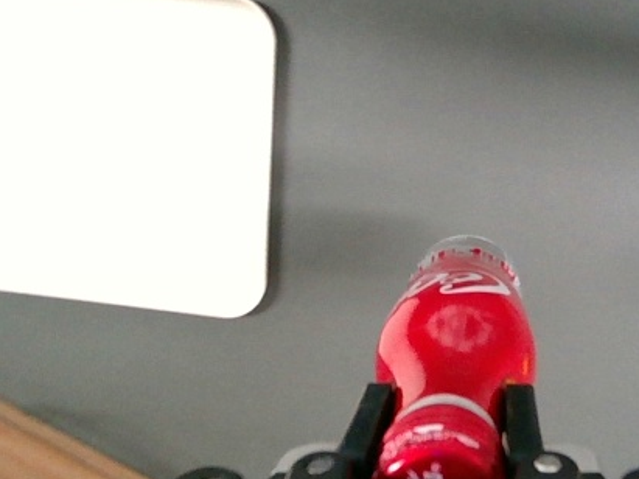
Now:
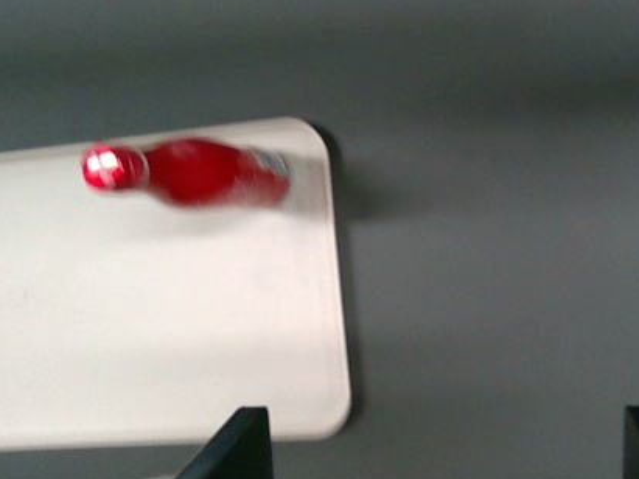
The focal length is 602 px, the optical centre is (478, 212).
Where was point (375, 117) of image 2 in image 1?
[336, 11]
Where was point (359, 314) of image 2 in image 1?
[287, 210]
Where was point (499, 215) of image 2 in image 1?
[445, 141]
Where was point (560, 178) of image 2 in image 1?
[513, 118]
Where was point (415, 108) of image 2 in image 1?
[380, 11]
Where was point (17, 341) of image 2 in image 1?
out of view
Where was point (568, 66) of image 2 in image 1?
[546, 5]
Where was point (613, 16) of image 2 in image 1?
out of view
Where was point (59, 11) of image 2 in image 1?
out of view
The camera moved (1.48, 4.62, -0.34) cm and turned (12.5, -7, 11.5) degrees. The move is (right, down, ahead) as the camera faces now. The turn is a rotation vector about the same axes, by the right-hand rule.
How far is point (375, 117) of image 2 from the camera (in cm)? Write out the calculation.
Same point in image 1: (336, 11)
Lens distortion: small
With the camera's turn undone = (336, 11) rotated by (-12.5, 7, -11.5) degrees = (394, 174)
Shift in y = 174 − 117 = 57 px
Pixels from centre = 174 − 212 = -38 px
Depth = (focal length × move down − pixels from centre × move ahead) / shift = (602 × 4.62 − (-38) × (-0.34)) / 57 = (2781.24 − 12.92) / 57 = 2768.32 / 57 = 48.6 cm
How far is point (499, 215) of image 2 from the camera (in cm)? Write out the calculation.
Same point in image 1: (445, 141)
Lens distortion: small
With the camera's turn undone = (445, 141) rotated by (-12.5, 7, -11.5) degrees = (518, 273)
Shift in y = 273 − 215 = 58 px
Pixels from centre = 273 − 212 = 61 px
Depth = (focal length × move down − pixels from centre × move ahead) / shift = (602 × 4.62 − 61 × (-0.34)) / 58 = (2781.24 − (-20.74)) / 58 = 2801.98 / 58 = 48.3 cm
